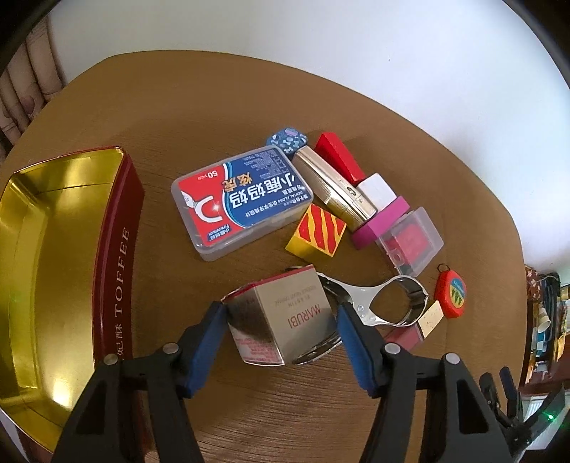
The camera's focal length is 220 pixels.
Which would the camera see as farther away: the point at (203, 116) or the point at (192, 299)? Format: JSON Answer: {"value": "point at (203, 116)"}
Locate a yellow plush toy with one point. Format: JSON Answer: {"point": null}
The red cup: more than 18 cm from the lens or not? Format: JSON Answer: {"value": null}
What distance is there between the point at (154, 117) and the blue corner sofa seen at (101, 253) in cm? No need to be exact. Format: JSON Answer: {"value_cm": null}
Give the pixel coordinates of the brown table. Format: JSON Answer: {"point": [213, 106]}
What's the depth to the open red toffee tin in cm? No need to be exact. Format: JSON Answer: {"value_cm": 12}
